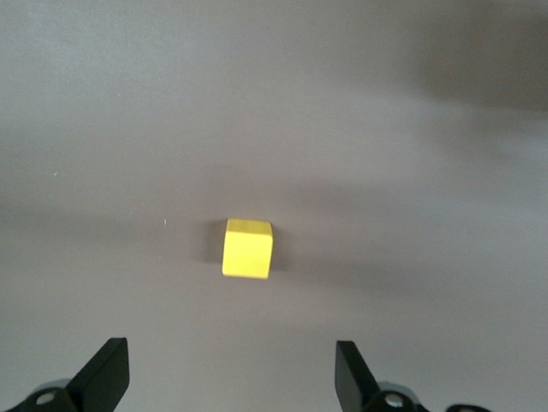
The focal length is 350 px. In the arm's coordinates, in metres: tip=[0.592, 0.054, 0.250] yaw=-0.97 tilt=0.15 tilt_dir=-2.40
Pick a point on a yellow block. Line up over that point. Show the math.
Yellow block: pixel (249, 237)
Where the gripper would land: (241, 213)
Offset right in the picture ≈ 0.008 m
Offset up in the picture ≈ -0.014 m
Picture right, in the arm's axes = (cos(yaw), sin(yaw)) = (cos(-0.97), sin(-0.97)) = (0.565, -0.825)
Picture up, in the arm's axes = (-sin(yaw), cos(yaw)) = (0.825, 0.565)
Move = offset right × picture right + offset up × picture up = 0.008 × (0.565, -0.825) + (-0.014) × (0.825, 0.565) = (-0.007, -0.015) m
New position = tip + move = (0.592, 0.054) + (-0.007, -0.015) = (0.585, 0.039) m
Distance to move = √((-0.007)² + (-0.015)²) = 0.017 m
Lined up before the move (within 0.02 m)? 0.017 < 0.02, so yes
